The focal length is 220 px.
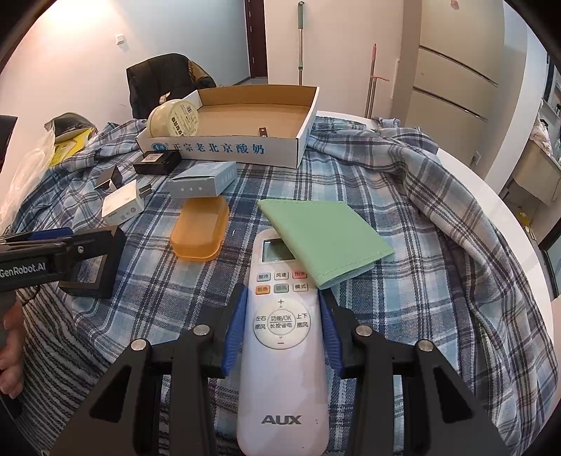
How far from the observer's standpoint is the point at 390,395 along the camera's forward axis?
0.04 meters

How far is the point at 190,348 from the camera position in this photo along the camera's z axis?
0.217 feet

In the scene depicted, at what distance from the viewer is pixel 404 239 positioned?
16.7 cm

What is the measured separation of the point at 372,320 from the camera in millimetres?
129

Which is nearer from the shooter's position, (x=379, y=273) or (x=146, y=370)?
(x=146, y=370)

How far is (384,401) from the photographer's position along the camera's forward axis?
42 mm

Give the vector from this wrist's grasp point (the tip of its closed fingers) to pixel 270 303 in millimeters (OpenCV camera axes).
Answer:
(-6, 0, -19)

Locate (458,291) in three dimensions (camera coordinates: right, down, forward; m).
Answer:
(0.150, 0.048, 0.130)

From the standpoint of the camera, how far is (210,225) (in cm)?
16.2

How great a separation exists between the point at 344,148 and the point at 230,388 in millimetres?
267

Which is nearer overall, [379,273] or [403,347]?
[403,347]

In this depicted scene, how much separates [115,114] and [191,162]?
75.41 inches

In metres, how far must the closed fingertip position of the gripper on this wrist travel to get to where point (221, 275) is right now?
0.05

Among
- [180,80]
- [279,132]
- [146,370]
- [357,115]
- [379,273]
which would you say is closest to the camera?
[146,370]

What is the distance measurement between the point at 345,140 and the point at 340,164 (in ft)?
0.13

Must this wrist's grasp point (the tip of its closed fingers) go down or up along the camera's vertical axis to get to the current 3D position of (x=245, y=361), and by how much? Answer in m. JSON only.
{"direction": "down", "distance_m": 0.025}

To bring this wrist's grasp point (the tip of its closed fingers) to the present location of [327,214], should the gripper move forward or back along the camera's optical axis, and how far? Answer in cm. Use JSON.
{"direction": "forward", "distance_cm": 2.1}

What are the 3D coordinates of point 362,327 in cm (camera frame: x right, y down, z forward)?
(3.4, 3.8, 7.8)

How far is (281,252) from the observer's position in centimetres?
13.5

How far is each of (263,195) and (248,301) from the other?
12.0cm

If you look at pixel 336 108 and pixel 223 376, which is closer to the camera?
pixel 223 376

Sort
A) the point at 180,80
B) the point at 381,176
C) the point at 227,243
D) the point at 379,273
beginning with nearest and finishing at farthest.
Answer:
the point at 379,273, the point at 227,243, the point at 381,176, the point at 180,80

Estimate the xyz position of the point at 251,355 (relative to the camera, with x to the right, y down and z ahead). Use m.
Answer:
(-0.013, 0.058, 0.092)

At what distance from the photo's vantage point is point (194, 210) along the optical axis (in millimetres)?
172

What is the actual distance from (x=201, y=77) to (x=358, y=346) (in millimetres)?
1578

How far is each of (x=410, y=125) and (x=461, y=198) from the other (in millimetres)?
1108

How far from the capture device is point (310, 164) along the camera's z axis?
239 mm
